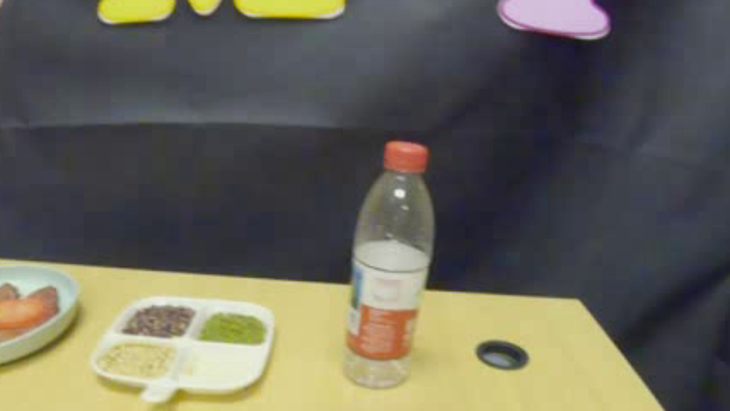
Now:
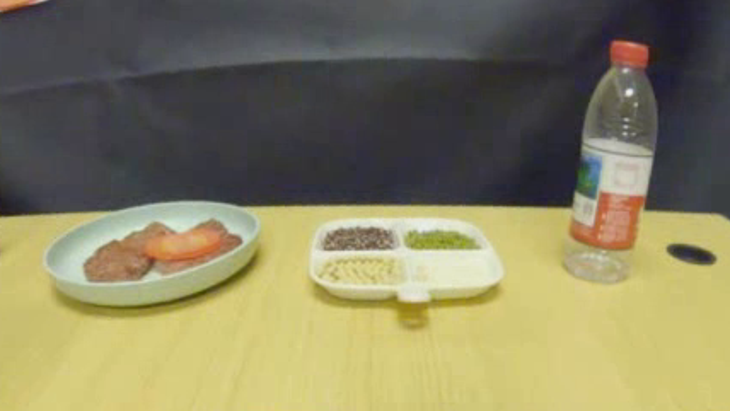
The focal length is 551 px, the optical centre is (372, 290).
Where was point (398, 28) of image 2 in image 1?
[260, 91]
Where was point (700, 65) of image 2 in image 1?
[596, 129]
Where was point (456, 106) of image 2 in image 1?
[312, 172]
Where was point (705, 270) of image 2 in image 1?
[505, 376]
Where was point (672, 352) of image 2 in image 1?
out of view
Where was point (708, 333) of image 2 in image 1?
out of view
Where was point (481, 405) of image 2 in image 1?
out of view
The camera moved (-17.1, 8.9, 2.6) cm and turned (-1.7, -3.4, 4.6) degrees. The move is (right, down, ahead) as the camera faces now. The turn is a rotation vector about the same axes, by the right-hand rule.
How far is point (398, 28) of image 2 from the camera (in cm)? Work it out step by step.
Same point in image 1: (260, 91)
Lens distortion: too large to triangulate
Depth ~ 66.8 cm
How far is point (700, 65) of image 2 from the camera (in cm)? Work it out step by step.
Same point in image 1: (596, 129)
Lens distortion: too large to triangulate
Depth ~ 68.2 cm
